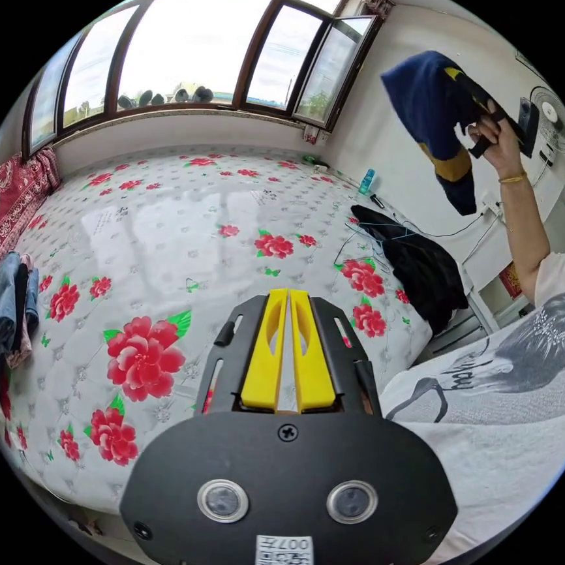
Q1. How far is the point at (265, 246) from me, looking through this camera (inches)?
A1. About 30.3 in

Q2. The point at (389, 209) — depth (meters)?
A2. About 1.657 m

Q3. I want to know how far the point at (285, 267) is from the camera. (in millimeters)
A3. About 715 mm

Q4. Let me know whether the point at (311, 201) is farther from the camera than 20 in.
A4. Yep

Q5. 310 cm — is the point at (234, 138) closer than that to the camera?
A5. Yep

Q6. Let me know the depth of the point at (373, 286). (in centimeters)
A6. About 78.2 cm

